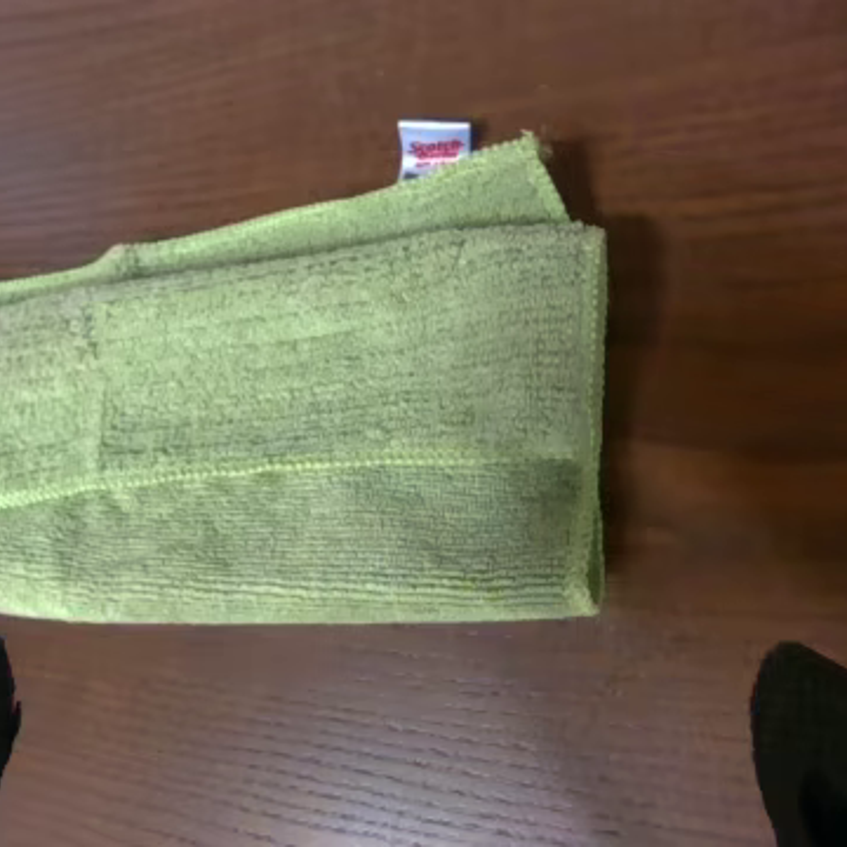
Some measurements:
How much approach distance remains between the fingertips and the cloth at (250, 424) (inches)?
About 4.6 inches.

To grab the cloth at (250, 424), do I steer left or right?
Left, judging by the image.

